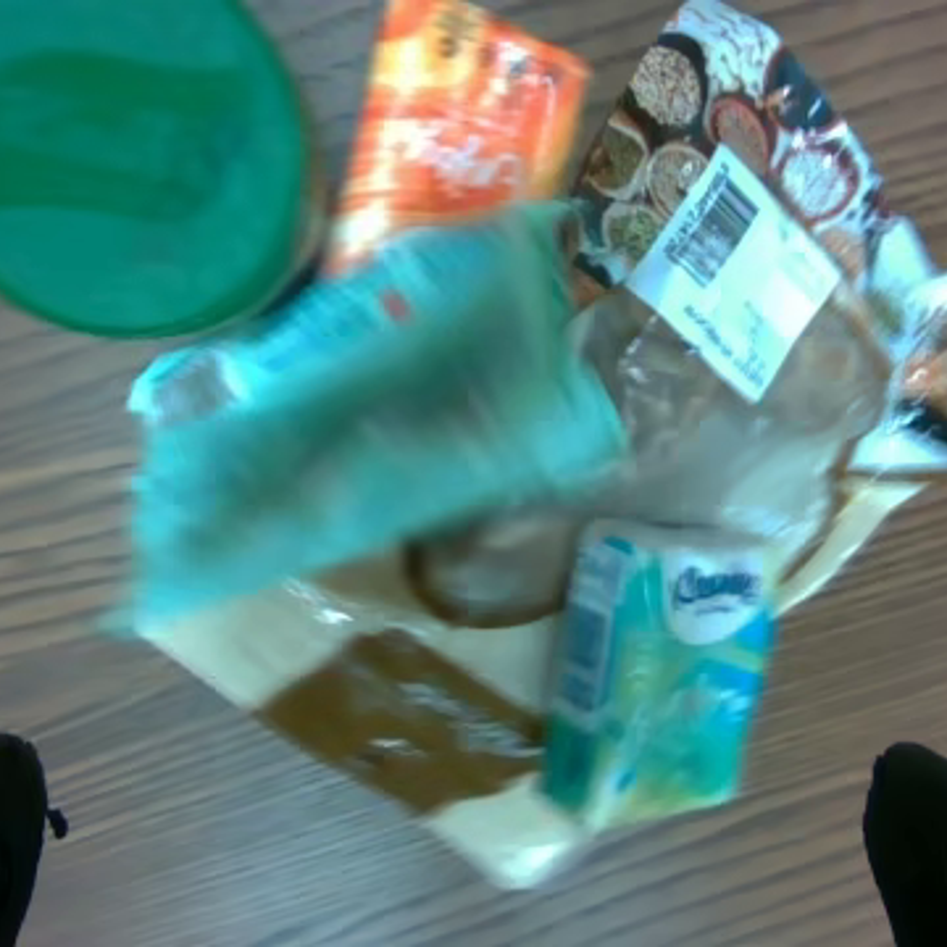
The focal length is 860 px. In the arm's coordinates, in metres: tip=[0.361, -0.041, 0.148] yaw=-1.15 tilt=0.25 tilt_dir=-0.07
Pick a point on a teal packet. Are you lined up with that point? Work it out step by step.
Teal packet: at (669, 635)
Where the gripper would land: (397, 482)
Error right in the image ≈ 0.060 m
Error up in the image ≈ -0.023 m
Image right, in the arm's axes = (cos(yaw), sin(yaw)) = (cos(-1.15), sin(-1.15)) = (0.408, -0.913)
Image up, in the arm's axes = (-sin(yaw), cos(yaw)) = (0.913, 0.408)
Move = error right × image right + error up × image up = 0.060 × (0.408, -0.913) + (-0.023) × (0.913, 0.408) = (0.003, -0.064) m
New position = tip + move = (0.361, -0.041) + (0.003, -0.064) = (0.364, -0.105) m
Length of the move = √(0.003² + (-0.064)²) = 0.064 m
Lined up (within 0.02 m)? 0.064 ≥ 0.02, so no
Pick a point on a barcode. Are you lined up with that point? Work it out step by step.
Barcode: at (711, 240)
Where the gripper would land: (397, 482)
Error right in the image ≈ 0.071 m
Error up in the image ≈ 0.066 m
Image right, in the arm's axes = (cos(yaw), sin(yaw)) = (cos(-1.15), sin(-1.15)) = (0.408, -0.913)
Image up, in the arm's axes = (-sin(yaw), cos(yaw)) = (0.913, 0.408)
Move = error right × image right + error up × image up = 0.071 × (0.408, -0.913) + 0.066 × (0.913, 0.408) = (0.089, -0.038) m
New position = tip + move = (0.361, -0.041) + (0.089, -0.038) = (0.450, -0.079) m
Length of the move = √(0.089² + (-0.038)²) = 0.097 m
Lined up (within 0.02 m)? 0.097 ≥ 0.02, so no
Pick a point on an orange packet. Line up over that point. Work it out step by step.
Orange packet: at (477, 90)
Where the gripper would land: (397, 482)
Error right in the image ≈ 0.018 m
Error up in the image ≈ 0.099 m
Image right, in the arm's axes = (cos(yaw), sin(yaw)) = (cos(-1.15), sin(-1.15)) = (0.408, -0.913)
Image up, in the arm's axes = (-sin(yaw), cos(yaw)) = (0.913, 0.408)
Move = error right × image right + error up × image up = 0.018 × (0.408, -0.913) + 0.099 × (0.913, 0.408) = (0.098, 0.024) m
New position = tip + move = (0.361, -0.041) + (0.098, 0.024) = (0.459, -0.017) m
Length of the move = √(0.098² + 0.024²) = 0.101 m
Already lined up (within 0.02 m)? 0.101 ≥ 0.02, so no
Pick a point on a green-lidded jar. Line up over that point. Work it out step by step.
Green-lidded jar: at (109, 109)
Where the gripper would land: (397, 482)
Error right in the image ≈ -0.051 m
Error up in the image ≈ 0.083 m
Image right, in the arm's axes = (cos(yaw), sin(yaw)) = (cos(-1.15), sin(-1.15)) = (0.408, -0.913)
Image up, in the arm's axes = (-sin(yaw), cos(yaw)) = (0.913, 0.408)
Move = error right × image right + error up × image up = -0.051 × (0.408, -0.913) + 0.083 × (0.913, 0.408) = (0.055, 0.080) m
New position = tip + move = (0.361, -0.041) + (0.055, 0.080) = (0.416, 0.039) m
Length of the move = √(0.055² + 0.080²) = 0.097 m
Already lined up (within 0.02 m)? 0.097 ≥ 0.02, so no
